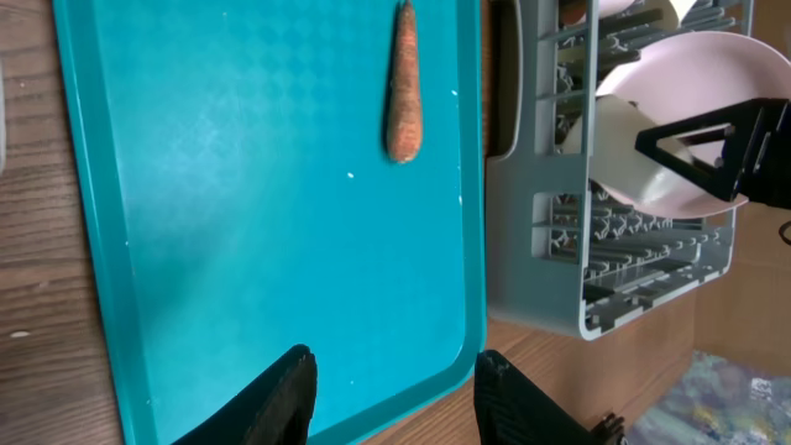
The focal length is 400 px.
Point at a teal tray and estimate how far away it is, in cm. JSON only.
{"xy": [278, 241], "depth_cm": 27.6}
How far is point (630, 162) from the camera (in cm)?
35.9
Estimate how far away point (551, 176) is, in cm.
35.8
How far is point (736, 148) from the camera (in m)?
0.260
